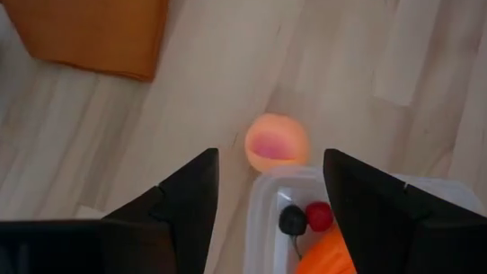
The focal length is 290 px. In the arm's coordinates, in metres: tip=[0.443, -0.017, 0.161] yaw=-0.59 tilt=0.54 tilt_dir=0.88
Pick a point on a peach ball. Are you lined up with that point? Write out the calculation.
Peach ball: at (277, 141)
Where the gripper would land: (247, 169)
Error right in the image ≈ 0.020 m
Error up in the image ≈ 0.021 m
Image right, in the arm's axes = (cos(yaw), sin(yaw)) = (cos(-0.59), sin(-0.59)) = (0.831, -0.556)
Image up, in the arm's axes = (-sin(yaw), cos(yaw)) = (0.556, 0.831)
Move = error right × image right + error up × image up = 0.020 × (0.831, -0.556) + 0.021 × (0.556, 0.831) = (0.028, 0.006) m
Goal = tip + move = (0.443, -0.017) + (0.028, 0.006) = (0.471, -0.011) m
Distance to move = √(0.028² + 0.006²) = 0.029 m
Lined up (within 0.02 m)? 0.029 ≥ 0.02, so no
